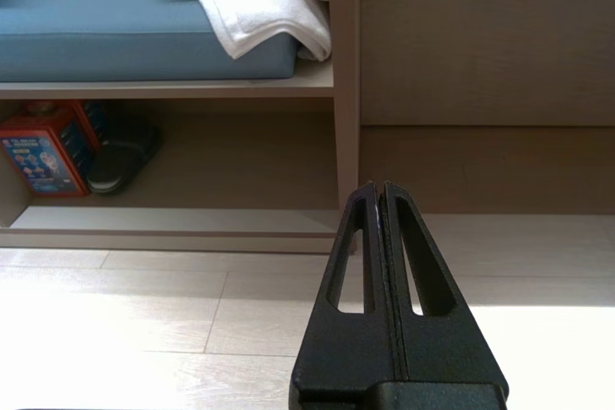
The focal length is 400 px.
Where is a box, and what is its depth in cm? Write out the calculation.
Location: (41, 138)
Edge pixels: (19, 172), (85, 135)
Apparent size = √((85 - 19)² + (172 - 135)²) = 76 px
True size ≈ 17.2 cm
Depth = focal length × true size / apparent size = 400 × 17.2 / 76 = 90.5 cm
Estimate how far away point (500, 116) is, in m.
1.248
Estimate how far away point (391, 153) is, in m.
1.186
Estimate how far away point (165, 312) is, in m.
0.856
